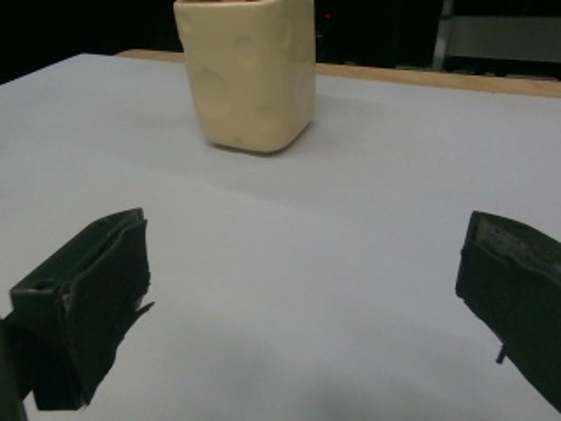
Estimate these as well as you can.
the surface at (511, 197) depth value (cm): 24.0
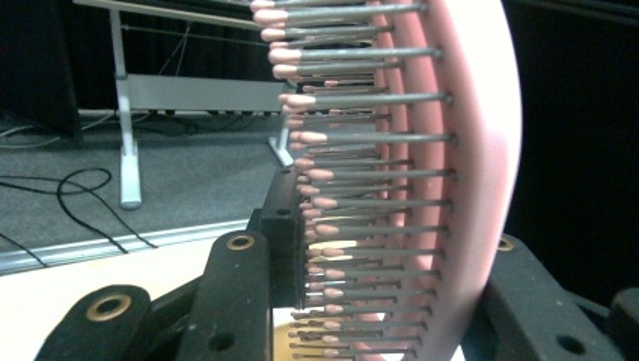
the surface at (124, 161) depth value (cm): 141.9
